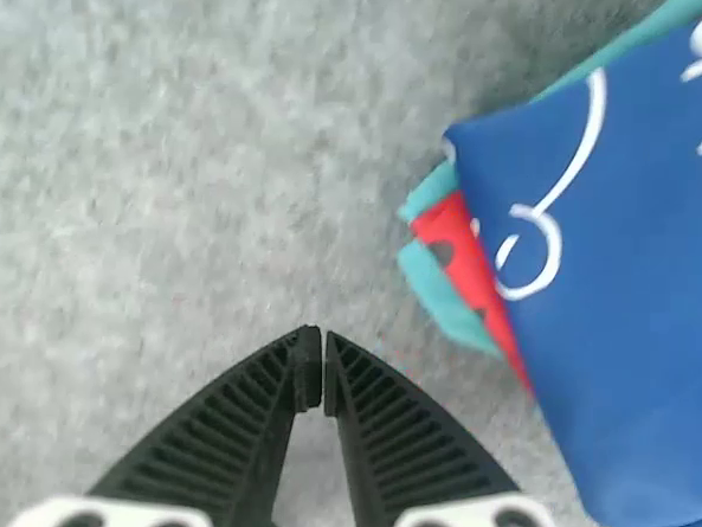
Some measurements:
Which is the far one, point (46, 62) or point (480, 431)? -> point (480, 431)
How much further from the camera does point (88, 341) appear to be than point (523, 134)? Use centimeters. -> approx. 7.8 centimetres
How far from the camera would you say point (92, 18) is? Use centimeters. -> approx. 17.9 centimetres
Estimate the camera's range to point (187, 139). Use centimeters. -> approx. 19.3 centimetres
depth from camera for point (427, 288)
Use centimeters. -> approx. 18.7 centimetres
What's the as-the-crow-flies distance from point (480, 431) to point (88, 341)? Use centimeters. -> approx. 17.4 centimetres
